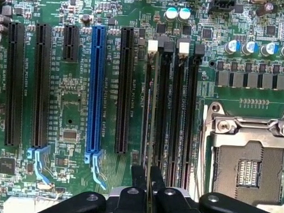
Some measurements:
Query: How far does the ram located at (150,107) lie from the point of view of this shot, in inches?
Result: It's 7.3 inches away.
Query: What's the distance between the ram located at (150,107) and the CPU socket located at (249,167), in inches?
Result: About 3.4 inches, straight-line.
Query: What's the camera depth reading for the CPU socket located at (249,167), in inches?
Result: It's about 7.5 inches away.
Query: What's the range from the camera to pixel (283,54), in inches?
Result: The camera is 7.4 inches from pixel (283,54).
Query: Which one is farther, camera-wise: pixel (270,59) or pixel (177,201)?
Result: I think pixel (270,59).
